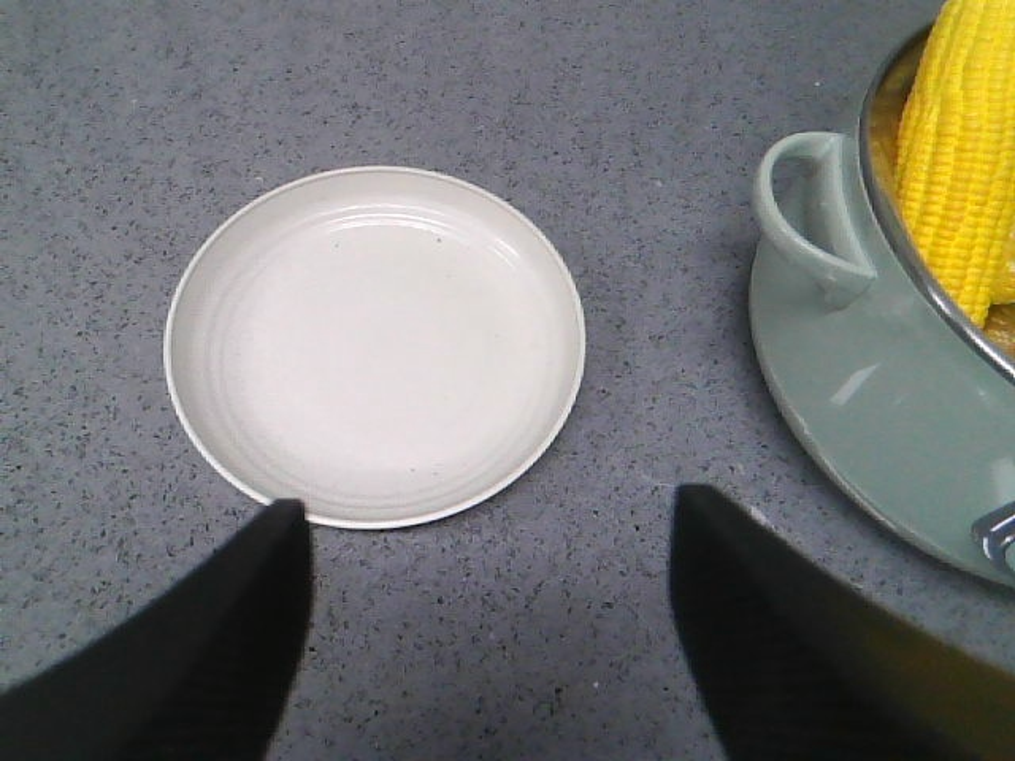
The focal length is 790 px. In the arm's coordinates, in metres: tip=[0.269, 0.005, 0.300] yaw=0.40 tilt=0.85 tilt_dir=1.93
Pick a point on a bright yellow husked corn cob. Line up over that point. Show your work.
Bright yellow husked corn cob: pixel (957, 130)
Going straight down, the gripper lands at: (447, 678)
Offset right in the image: about 0.185 m
Offset up in the image: about 0.187 m
Image right, in the arm's axes = (cos(yaw), sin(yaw)) = (cos(0.40), sin(0.40)) = (0.921, 0.389)
Image up, in the arm's axes = (-sin(yaw), cos(yaw)) = (-0.389, 0.921)
Move = offset right * image right + offset up * image up = 0.185 * (0.921, 0.389) + 0.187 * (-0.389, 0.921) = (0.098, 0.244) m
Goal = tip + move = (0.269, 0.005) + (0.098, 0.244) = (0.367, 0.249) m
Length of the move = sqrt(0.098^2 + 0.244^2) = 0.263 m
Lined up already (within 0.02 m)? 0.263 >= 0.02, so no
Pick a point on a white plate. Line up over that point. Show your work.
White plate: pixel (375, 332)
Going straight down, the gripper lands at: (447, 678)
Offset right in the image: about -0.041 m
Offset up in the image: about 0.159 m
Image right, in the arm's axes = (cos(yaw), sin(yaw)) = (cos(0.40), sin(0.40)) = (0.921, 0.389)
Image up, in the arm's axes = (-sin(yaw), cos(yaw)) = (-0.389, 0.921)
Move = offset right * image right + offset up * image up = -0.041 * (0.921, 0.389) + 0.159 * (-0.389, 0.921) = (-0.100, 0.130) m
Goal = tip + move = (0.269, 0.005) + (-0.100, 0.130) = (0.169, 0.135) m
Length of the move = sqrt((-0.100)^2 + 0.130^2) = 0.164 m
Lined up already (within 0.02 m)? 0.164 >= 0.02, so no
